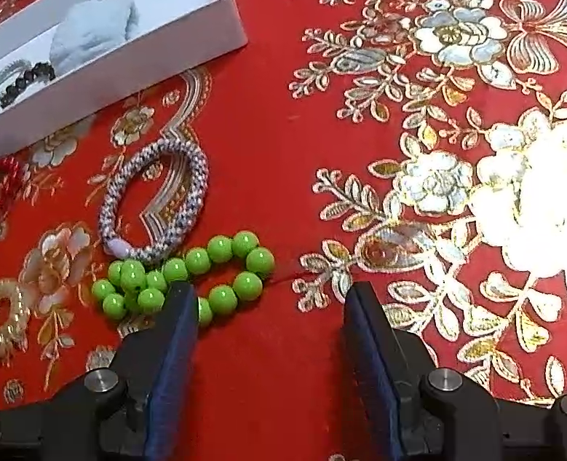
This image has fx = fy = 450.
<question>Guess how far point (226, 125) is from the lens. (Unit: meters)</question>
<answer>about 0.203 m</answer>
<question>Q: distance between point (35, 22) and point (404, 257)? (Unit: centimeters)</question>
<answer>about 42.1 cm</answer>
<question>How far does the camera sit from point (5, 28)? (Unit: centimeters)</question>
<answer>about 35.9 cm</answer>
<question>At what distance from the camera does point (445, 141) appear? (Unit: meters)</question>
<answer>about 0.161 m</answer>
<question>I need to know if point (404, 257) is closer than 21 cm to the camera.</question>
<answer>yes</answer>
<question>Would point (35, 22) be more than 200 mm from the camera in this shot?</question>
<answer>yes</answer>
